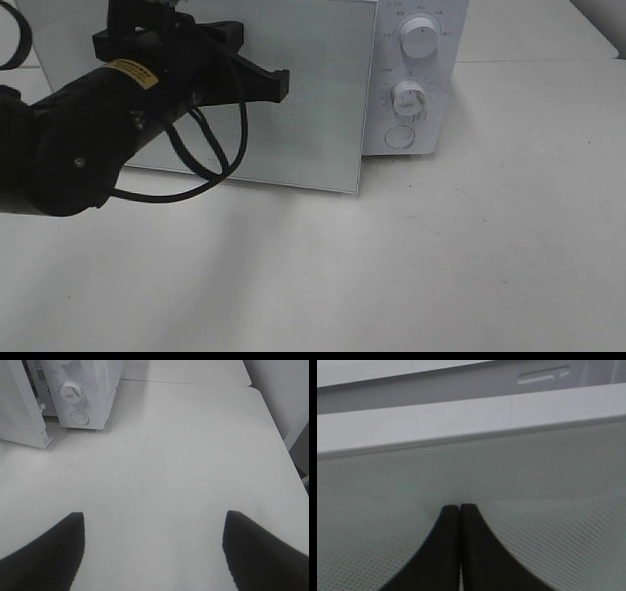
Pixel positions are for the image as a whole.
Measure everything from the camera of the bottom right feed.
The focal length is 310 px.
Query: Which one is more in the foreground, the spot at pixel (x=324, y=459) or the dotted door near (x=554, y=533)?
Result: spot at pixel (x=324, y=459)
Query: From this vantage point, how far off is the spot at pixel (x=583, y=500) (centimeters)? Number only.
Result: 13.8
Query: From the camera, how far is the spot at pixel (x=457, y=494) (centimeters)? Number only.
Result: 12.0
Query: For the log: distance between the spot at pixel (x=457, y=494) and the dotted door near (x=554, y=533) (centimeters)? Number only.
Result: 5.3
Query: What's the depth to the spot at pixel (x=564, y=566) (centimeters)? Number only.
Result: 15.8
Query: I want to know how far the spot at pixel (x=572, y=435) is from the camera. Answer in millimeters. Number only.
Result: 119
